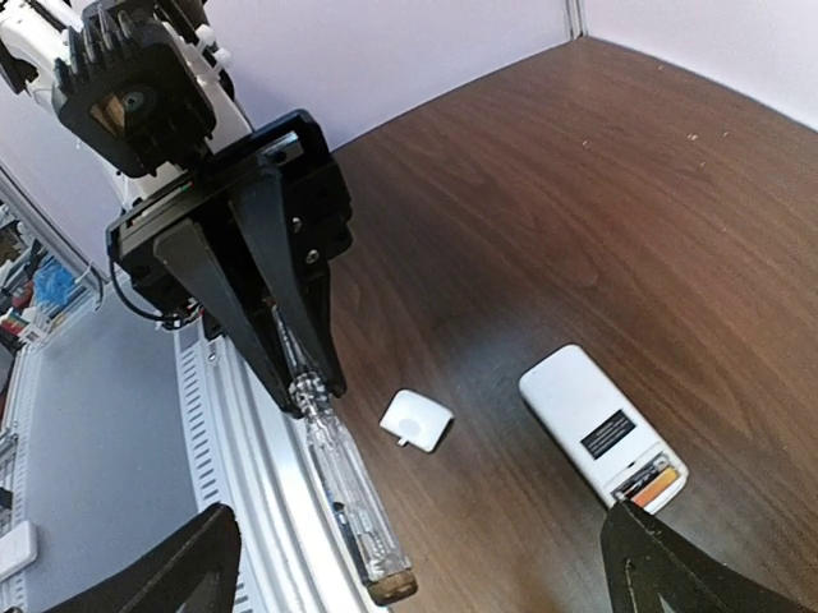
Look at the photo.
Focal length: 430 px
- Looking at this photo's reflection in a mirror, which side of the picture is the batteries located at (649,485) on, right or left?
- Left
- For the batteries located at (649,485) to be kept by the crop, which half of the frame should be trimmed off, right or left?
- Left
